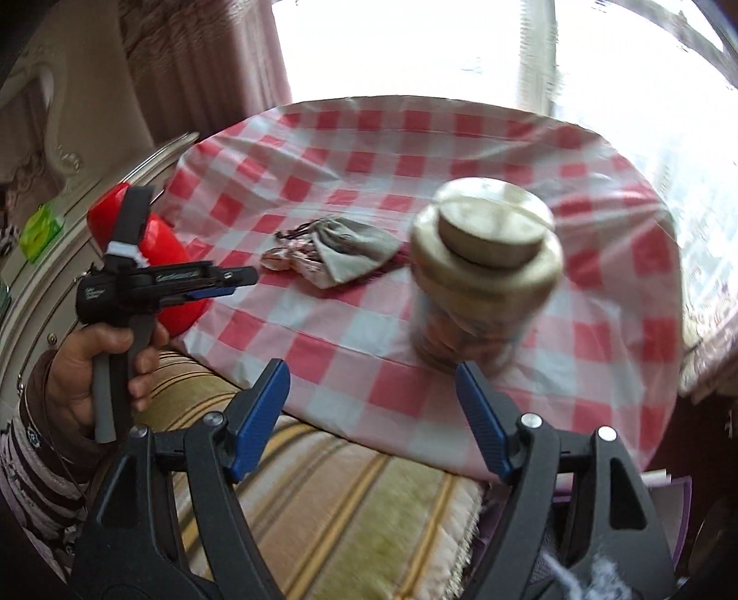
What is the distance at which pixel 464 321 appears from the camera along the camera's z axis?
229mm

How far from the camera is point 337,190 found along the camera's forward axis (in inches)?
22.39

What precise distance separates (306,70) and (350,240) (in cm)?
59.3

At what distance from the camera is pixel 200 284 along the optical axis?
19.4 centimetres

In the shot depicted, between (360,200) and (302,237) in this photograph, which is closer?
(302,237)

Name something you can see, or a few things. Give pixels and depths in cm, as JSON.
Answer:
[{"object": "striped cushion", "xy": [332, 499], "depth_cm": 16.9}]

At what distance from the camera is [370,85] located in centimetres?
60.3

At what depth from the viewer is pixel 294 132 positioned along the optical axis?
2.038 feet

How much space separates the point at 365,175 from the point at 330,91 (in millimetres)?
324

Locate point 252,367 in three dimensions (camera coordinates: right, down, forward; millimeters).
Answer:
(-146, 97, 315)

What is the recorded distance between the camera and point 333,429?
262 millimetres

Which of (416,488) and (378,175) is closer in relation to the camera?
(416,488)

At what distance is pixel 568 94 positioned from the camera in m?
0.441

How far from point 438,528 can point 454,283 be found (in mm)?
193

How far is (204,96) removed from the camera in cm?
52.4

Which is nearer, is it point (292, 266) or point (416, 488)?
point (416, 488)

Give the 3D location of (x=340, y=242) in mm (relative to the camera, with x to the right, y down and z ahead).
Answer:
(-44, -63, 390)

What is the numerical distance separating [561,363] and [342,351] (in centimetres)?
26.0
